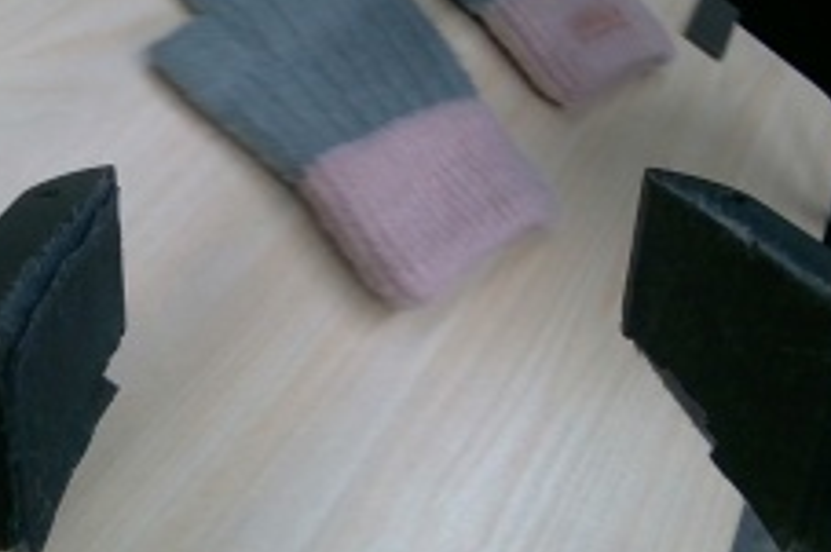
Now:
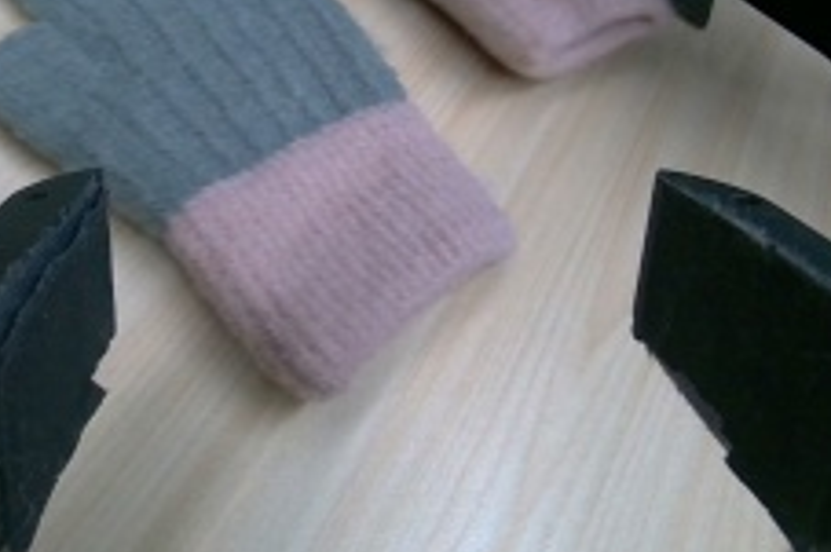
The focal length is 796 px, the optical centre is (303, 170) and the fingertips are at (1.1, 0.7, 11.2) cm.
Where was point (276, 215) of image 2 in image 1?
[382, 173]
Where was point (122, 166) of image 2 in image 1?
[270, 127]
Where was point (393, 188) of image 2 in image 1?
[467, 162]
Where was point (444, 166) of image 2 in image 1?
[505, 149]
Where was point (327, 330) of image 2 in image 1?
[420, 258]
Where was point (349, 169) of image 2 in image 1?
[435, 145]
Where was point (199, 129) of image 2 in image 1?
[324, 106]
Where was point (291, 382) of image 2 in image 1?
[390, 293]
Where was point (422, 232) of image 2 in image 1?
[489, 196]
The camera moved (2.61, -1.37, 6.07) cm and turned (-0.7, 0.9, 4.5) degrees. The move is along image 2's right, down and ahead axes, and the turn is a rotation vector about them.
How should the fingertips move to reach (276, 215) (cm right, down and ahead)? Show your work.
Same point in image 1: (382, 173)
Lens distortion: small
Without the rotation = (382, 173) rotated by (0.7, -0.9, -4.5) degrees = (369, 158)
Disparity in x = 369 - 276 = 93 px
Pixels from centre = 369 - 303 = 66 px
Depth = (focal length × move right - pixels from centre × move ahead) / disparity = (796 × 2.61 - 66 × 6.07) / 93 = (2077.56 - 400.62) / 93 = 1676.94 / 93 = 18.0 cm
Right of the camera = (x - centre x) × depth / focal length = (276 - 303) × 18.0 / 796 = -0.6 cm
Down from the camera = (y - centre y) × depth / focal length = (215 - 170) × 18.0 / 796 = 1.0 cm
From the fingertips = (right, down, depth) - fingertips = (-0.6, 1.0, 18.0) - (1.1, 0.7, 11.2) = (-1.7, 0.3, 6.8) cm
Would the fingertips close on that exact spot? no
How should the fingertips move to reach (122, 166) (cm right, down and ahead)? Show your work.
Same point in image 1: (270, 127)
Lens distortion: small
Without the rotation = (270, 127) rotated by (0.7, -0.9, -4.5) degrees = (254, 120)
Disparity in x = 254 - 122 = 132 px
Pixels from centre = 254 - 303 = -49 px
Depth = (focal length × move right - pixels from centre × move ahead) / disparity = (796 × 2.61 - (-49) × 6.07) / 132 = (2077.56 - (-297.43)) / 132 = 2374.99 / 132 = 18.0 cm
Right of the camera = (x - centre x) × depth / focal length = (122 - 303) × 18.0 / 796 = -4.1 cm
Down from the camera = (y - centre y) × depth / focal length = (166 - 170) × 18.0 / 796 = -0.1 cm
From the fingertips = (right, down, depth) - fingertips = (-4.1, -0.1, 18.0) - (1.1, 0.7, 11.2) = (-5.2, -0.8, 6.8) cm
Would the fingertips close on that exact spot? no
